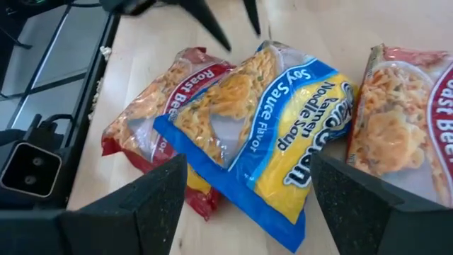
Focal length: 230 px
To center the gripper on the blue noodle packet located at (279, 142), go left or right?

Right, I think.

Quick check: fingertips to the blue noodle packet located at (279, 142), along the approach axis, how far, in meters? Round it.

Something like 0.04 meters.

